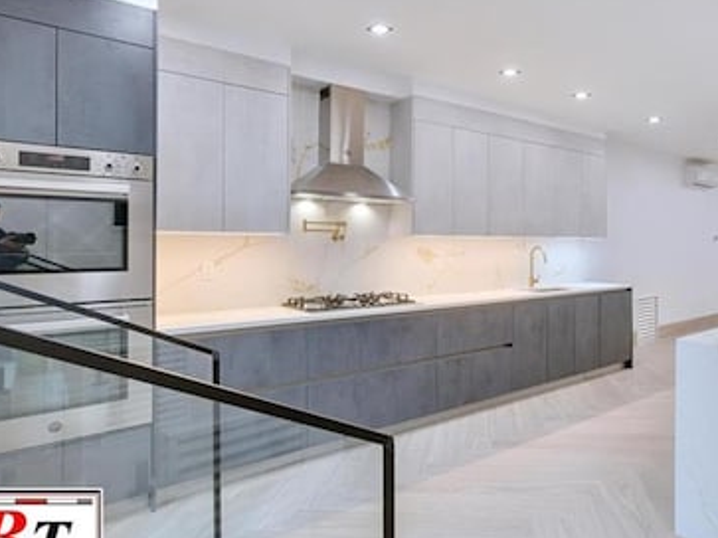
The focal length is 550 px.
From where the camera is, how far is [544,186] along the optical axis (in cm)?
510

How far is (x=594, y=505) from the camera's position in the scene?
2.84m

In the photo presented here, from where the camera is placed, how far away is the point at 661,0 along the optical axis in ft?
8.23

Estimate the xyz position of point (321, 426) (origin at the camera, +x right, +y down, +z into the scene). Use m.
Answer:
(-0.08, 0.41, 1.53)

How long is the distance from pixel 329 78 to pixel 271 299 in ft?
5.40

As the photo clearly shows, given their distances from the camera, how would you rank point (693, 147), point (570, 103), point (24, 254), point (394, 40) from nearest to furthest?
point (24, 254) < point (394, 40) < point (570, 103) < point (693, 147)

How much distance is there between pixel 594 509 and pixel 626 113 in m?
3.68

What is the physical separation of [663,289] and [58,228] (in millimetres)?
6899

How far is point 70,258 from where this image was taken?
2790mm

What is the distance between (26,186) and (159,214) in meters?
0.69

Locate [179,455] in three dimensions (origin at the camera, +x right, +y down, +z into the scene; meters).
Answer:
(-0.74, 0.80, 2.62)

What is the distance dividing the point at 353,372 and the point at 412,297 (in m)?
1.13

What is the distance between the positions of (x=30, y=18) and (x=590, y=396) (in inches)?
179

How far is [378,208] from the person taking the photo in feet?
14.9

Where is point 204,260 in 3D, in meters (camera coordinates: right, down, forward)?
(-0.97, -0.07, 3.88)

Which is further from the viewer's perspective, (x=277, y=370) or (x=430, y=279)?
(x=430, y=279)

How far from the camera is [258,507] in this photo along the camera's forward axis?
2985 millimetres

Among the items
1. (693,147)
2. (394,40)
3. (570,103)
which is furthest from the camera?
(693,147)

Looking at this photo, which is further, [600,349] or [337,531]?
[600,349]

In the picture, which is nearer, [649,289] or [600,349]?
[600,349]

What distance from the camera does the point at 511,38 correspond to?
10.5 feet

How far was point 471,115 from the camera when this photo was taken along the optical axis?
4.59 metres

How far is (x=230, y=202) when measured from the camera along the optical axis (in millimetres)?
3525
